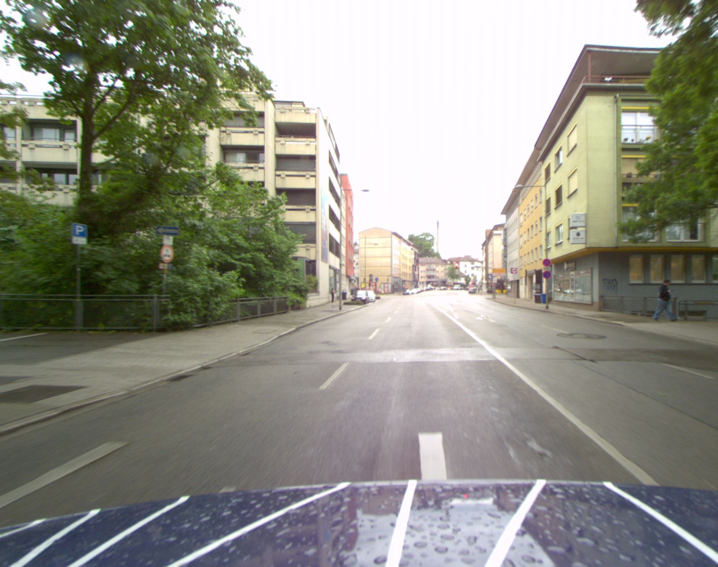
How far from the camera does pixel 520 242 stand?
51329mm

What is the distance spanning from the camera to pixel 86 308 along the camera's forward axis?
599 inches

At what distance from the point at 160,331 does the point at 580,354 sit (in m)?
12.7

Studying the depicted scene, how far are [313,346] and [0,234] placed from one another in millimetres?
19520

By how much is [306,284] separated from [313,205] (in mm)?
10533

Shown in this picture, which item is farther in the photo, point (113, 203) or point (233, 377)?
point (113, 203)

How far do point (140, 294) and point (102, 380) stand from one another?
8.46 metres

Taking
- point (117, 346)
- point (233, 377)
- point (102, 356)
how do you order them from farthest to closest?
point (117, 346) → point (102, 356) → point (233, 377)

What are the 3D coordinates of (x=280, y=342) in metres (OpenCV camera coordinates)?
(-2.46, 1.98, 13.20)

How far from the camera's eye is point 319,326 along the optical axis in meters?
17.5

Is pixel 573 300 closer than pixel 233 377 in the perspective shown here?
No

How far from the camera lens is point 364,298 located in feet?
135

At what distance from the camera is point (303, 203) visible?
36339mm

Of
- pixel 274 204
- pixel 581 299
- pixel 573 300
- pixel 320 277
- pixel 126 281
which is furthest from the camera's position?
pixel 320 277

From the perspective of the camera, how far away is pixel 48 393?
703 cm

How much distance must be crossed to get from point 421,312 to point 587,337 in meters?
13.8

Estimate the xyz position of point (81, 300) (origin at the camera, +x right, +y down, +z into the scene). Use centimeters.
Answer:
(-953, 63, 1501)

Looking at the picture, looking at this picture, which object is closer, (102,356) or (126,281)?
(102,356)

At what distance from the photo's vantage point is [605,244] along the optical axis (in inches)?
792

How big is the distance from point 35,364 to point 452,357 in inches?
365

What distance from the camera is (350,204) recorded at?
59.4m

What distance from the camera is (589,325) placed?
15.1 meters

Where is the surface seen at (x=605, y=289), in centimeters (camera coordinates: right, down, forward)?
(1504, 39, 2104)
